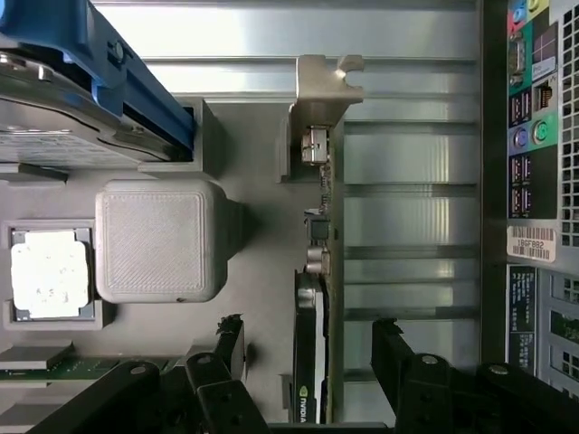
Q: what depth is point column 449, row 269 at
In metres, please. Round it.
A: about 0.23 metres
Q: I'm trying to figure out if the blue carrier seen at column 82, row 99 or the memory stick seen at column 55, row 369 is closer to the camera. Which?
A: the blue carrier
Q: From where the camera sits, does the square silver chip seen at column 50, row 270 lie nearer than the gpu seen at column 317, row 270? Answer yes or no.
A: no
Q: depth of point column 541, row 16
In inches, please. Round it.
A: about 7 inches
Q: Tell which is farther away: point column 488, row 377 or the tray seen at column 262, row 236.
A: the tray seen at column 262, row 236
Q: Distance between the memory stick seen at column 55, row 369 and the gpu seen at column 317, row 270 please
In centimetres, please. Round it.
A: about 17 centimetres
